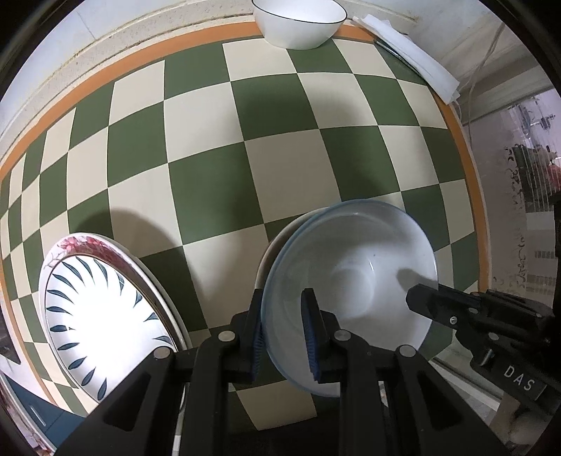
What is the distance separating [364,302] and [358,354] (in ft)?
0.338

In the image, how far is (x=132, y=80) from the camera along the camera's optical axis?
0.162 meters

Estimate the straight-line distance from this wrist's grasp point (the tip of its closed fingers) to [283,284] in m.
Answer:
0.014

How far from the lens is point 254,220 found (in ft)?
0.605

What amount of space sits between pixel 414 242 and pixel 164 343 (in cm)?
20.6

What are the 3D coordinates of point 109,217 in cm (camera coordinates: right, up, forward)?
(-17.1, 2.0, 16.3)

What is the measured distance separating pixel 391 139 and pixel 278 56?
0.165 metres

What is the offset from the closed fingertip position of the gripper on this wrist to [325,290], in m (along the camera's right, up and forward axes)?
(0.034, -0.006, 0.028)

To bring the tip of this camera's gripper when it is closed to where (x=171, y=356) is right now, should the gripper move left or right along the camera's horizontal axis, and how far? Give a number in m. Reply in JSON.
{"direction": "left", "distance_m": 0.040}

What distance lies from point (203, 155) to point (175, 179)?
0.034 metres

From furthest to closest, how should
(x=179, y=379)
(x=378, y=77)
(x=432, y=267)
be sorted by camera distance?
(x=378, y=77), (x=432, y=267), (x=179, y=379)

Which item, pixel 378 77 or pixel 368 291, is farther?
pixel 378 77

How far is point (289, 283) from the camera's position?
0.481ft

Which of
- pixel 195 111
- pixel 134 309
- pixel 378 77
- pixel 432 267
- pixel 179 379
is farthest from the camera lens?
pixel 378 77

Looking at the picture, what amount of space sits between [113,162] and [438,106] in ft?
1.454

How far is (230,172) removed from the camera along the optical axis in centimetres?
18.1

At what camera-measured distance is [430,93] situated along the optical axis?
0.222 metres

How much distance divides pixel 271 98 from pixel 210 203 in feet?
0.405

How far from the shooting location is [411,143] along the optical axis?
21.1 cm

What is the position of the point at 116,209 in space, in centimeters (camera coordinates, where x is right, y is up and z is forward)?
(-16.3, 2.7, 16.4)

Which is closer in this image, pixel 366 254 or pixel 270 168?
pixel 366 254

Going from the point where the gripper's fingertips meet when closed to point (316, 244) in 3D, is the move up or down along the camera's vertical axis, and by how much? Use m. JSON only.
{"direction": "up", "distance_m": 0.029}

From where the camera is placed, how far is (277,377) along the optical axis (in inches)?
7.35

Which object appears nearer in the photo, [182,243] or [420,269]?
[420,269]

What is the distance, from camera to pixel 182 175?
0.175 meters

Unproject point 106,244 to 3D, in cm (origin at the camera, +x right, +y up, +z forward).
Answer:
(-13.6, -0.6, 12.5)

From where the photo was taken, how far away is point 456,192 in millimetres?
224
